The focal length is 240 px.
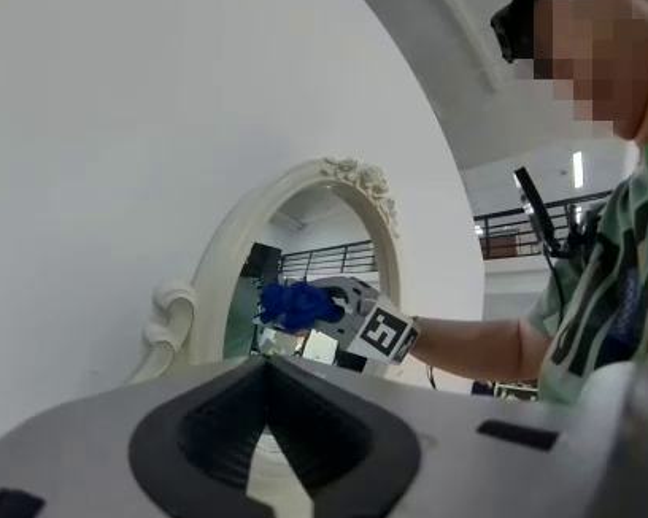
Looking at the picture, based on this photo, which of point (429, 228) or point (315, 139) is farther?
point (429, 228)

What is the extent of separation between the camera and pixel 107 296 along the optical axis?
9.35 inches

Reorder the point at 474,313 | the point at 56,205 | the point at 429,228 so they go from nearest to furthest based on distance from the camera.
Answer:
1. the point at 56,205
2. the point at 429,228
3. the point at 474,313

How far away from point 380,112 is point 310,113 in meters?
0.406

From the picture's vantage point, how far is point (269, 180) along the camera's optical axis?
0.405 metres

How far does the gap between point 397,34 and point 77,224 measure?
533.3 centimetres

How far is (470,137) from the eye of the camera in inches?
167.49

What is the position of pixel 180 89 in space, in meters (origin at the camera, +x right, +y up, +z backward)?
(-0.239, 0.300, -0.310)

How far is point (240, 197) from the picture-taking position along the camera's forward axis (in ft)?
1.286

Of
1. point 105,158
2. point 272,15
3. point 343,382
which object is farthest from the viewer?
point 272,15

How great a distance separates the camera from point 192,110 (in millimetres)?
328

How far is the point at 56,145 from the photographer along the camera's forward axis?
179 millimetres

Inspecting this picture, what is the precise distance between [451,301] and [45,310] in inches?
53.56

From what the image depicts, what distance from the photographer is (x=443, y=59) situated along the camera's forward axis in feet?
11.064

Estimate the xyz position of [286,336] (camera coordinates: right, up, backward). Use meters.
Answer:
(-0.068, -0.149, -0.451)

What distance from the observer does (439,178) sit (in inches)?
46.38

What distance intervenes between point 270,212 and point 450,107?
5284mm

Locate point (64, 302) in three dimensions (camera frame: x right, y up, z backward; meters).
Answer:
(-0.326, -0.067, -0.196)

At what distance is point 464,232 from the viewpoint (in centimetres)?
143.1

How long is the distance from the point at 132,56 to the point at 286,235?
0.452 metres

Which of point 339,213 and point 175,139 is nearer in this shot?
point 175,139

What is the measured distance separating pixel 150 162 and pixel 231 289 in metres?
0.233
